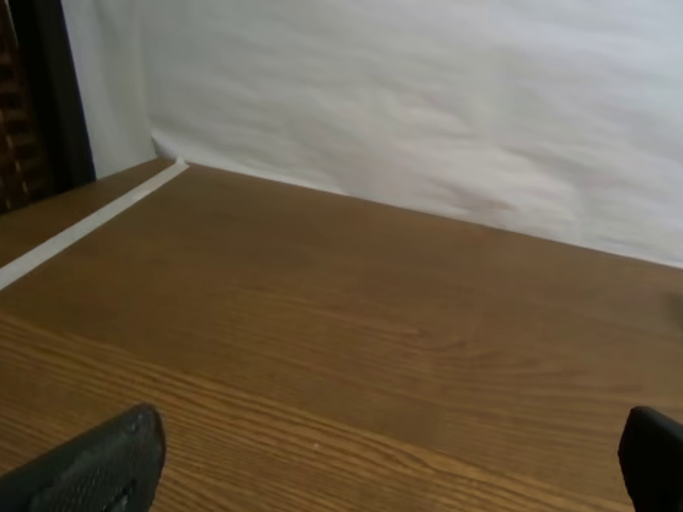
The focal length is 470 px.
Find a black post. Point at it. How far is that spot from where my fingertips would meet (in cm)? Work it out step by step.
Where the fingertips would meet: at (389, 436), depth ≈ 9.6 cm
Black post: at (42, 87), depth ≈ 65.6 cm
Forward = object depth - fingertip depth = 65.6 - 9.6 = 56.0 cm
Right of the fingertips ≈ -48.8 cm
Down from the fingertips ≈ -28.2 cm
Total distance = sqrt(forward^2 + right^2 + down^2) = sqrt(56.0^2 + (-48.8)^2 + (-28.2)^2) = 79.5 cm
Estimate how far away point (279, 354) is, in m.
0.37
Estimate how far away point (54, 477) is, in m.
0.07
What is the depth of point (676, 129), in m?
0.52
